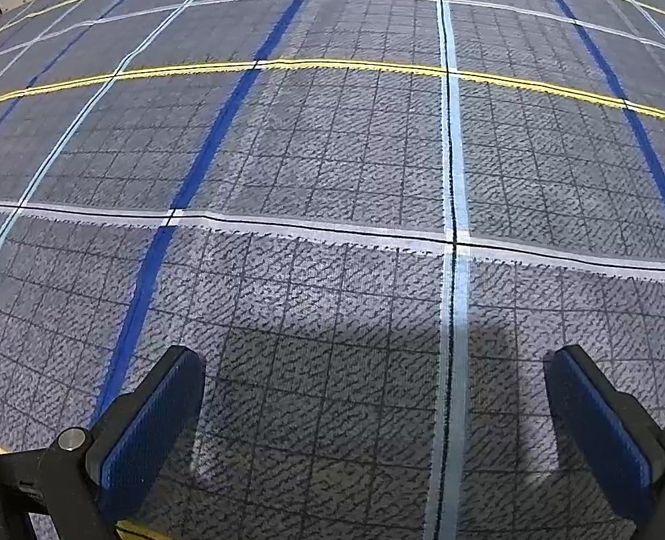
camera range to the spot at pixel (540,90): 17.6 centimeters
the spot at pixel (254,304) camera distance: 12.8 centimeters
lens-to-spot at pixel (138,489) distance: 7.0 centimeters
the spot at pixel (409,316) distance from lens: 12.1 centimeters
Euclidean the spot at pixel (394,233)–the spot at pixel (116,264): 10.4 centimeters
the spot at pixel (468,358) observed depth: 11.2 centimeters
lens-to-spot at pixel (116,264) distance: 14.1 centimeters
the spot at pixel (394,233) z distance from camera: 13.7 centimeters
